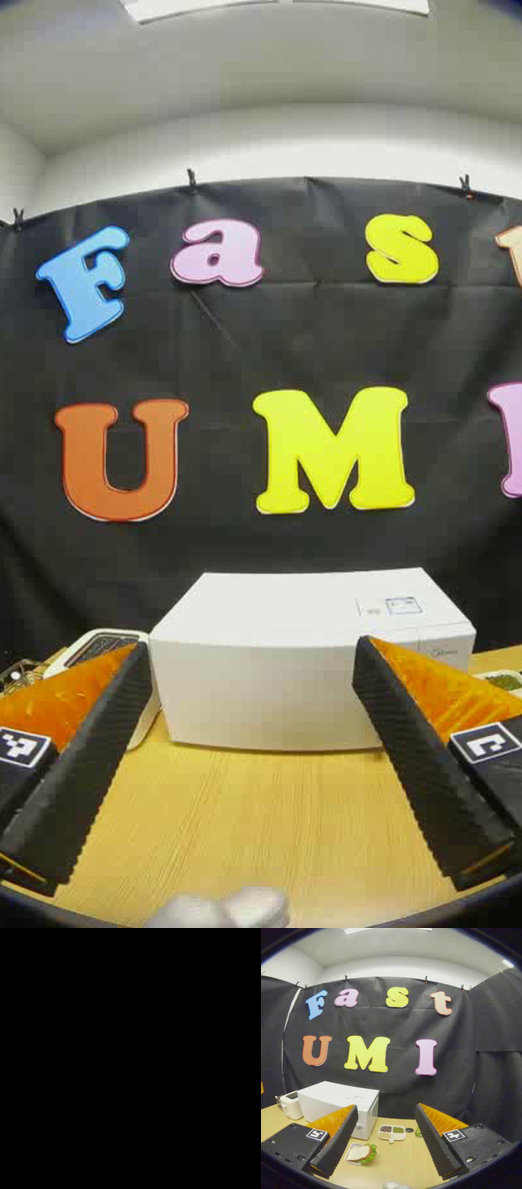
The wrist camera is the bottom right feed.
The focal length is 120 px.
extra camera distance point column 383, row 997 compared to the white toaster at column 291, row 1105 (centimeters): 44.0
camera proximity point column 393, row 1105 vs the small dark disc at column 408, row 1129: small dark disc at column 408, row 1129
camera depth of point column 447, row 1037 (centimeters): 81.2
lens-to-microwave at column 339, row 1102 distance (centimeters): 44.7
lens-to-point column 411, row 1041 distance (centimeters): 86.6
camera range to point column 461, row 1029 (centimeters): 81.2
